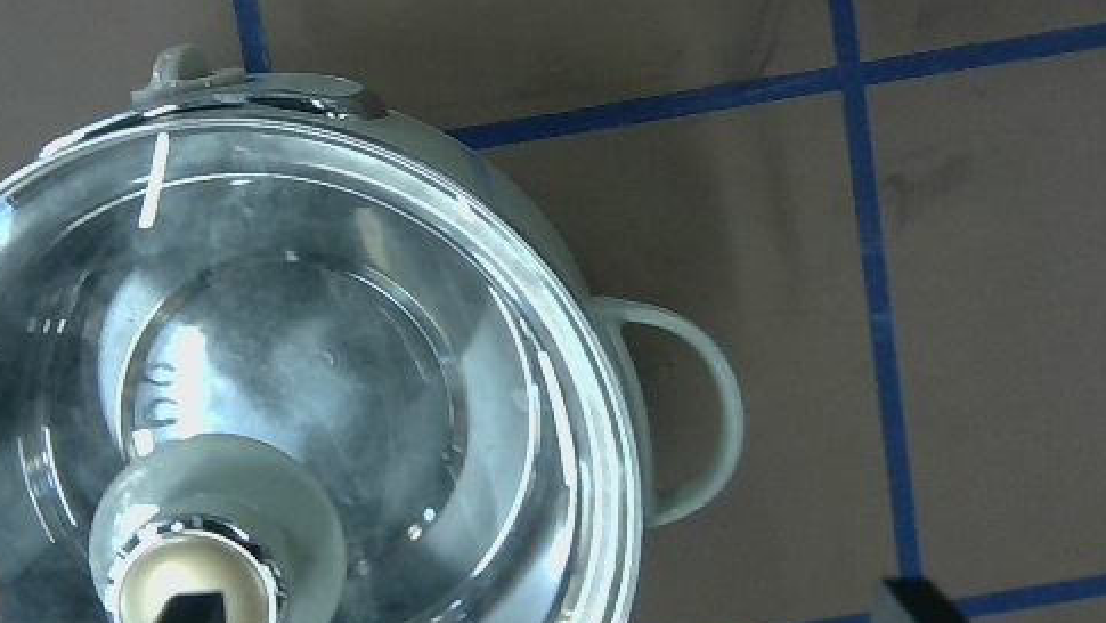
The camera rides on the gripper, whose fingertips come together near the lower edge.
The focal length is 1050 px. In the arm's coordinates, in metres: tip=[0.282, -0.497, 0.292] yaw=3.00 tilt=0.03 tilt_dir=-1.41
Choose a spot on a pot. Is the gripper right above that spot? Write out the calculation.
Pot: pixel (258, 350)
Where the gripper would land: (507, 353)
Gap right in the picture ≈ -0.088 m
Gap up in the picture ≈ -0.001 m
Picture right, in the arm's axes = (cos(yaw), sin(yaw)) = (cos(3.00), sin(3.00)) = (-0.990, 0.141)
Picture up, in the arm's axes = (-sin(yaw), cos(yaw)) = (-0.141, -0.990)
Move = gap right × picture right + gap up × picture up = -0.088 × (-0.990, 0.141) + (-0.001) × (-0.141, -0.990) = (0.087, -0.011) m
New position = tip + move = (0.282, -0.497) + (0.087, -0.011) = (0.369, -0.508) m
Distance to move = √(0.087² + (-0.011)²) = 0.088 m
Lined up (within 0.02 m)? 0.088 ≥ 0.02, so no
